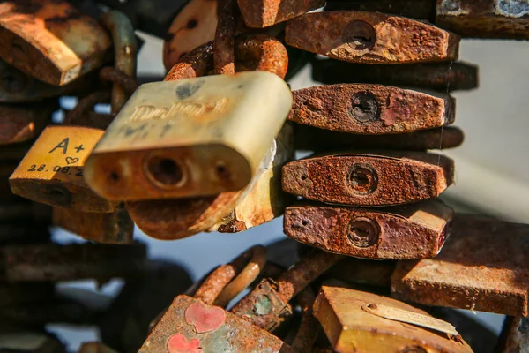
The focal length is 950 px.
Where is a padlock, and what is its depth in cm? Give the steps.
Pixel: (371, 38)
Edges: (286, 29), (458, 47)
Size in pixels = sqrt((458 - 286)**2 + (47 - 29)**2) = 173 px
True size ~ 5.1 cm
Distance = focal length * true size / size in pixels = 950 * 5.1 / 173 = 28.0 cm
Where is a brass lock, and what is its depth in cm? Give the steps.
Pixel: (189, 137)
Edges: (85, 177), (290, 98)
Size in pixels = sqrt((290 - 85)**2 + (177 - 98)**2) = 220 px
True size ~ 5.4 cm
Distance = focal length * true size / size in pixels = 950 * 5.4 / 220 = 23.3 cm
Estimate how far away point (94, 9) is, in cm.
40.0
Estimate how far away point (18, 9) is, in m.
0.33
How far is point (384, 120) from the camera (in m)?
0.28
